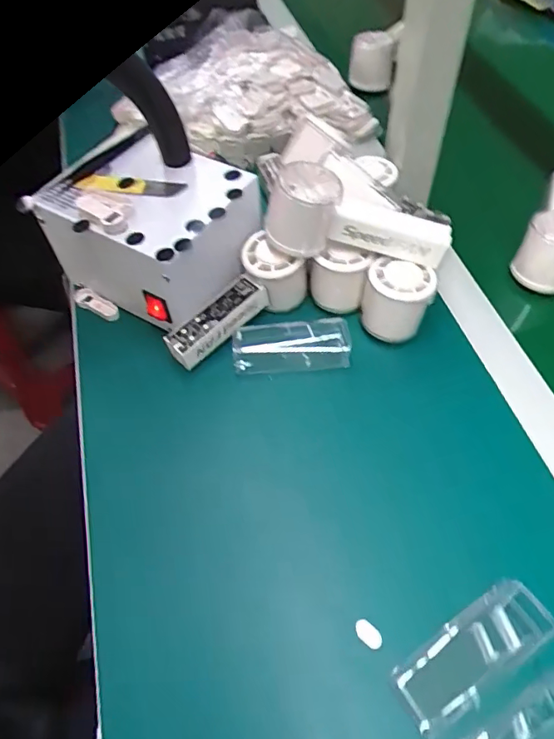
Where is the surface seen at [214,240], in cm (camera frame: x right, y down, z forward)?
(-5.3, -10.9, 44.3)

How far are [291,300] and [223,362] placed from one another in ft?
0.290

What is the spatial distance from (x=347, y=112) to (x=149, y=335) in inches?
16.72

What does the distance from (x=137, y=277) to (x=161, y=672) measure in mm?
355

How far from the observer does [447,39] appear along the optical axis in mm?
424

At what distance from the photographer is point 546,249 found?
48.6cm

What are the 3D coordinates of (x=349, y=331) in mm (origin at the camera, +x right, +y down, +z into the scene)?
(68, -35, 485)

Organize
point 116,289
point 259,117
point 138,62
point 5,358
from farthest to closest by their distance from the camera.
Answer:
point 5,358 → point 259,117 → point 116,289 → point 138,62

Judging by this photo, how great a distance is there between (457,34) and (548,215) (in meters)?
0.185

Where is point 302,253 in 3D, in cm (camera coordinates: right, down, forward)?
(2.2, -10.1, 45.5)

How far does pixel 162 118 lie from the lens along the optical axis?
429 mm

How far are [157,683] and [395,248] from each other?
0.439 metres

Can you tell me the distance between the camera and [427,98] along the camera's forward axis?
0.473 m

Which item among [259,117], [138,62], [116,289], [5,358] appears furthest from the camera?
[5,358]

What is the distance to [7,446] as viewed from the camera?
4.442 ft

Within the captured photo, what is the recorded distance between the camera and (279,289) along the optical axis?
476 mm

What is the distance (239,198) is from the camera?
45.7cm

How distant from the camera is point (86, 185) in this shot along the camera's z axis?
1.591ft

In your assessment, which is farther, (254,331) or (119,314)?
(119,314)

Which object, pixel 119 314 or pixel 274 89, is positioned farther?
pixel 274 89

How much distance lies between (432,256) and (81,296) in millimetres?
346

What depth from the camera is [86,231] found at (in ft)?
1.478

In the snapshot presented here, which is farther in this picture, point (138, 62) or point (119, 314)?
point (119, 314)
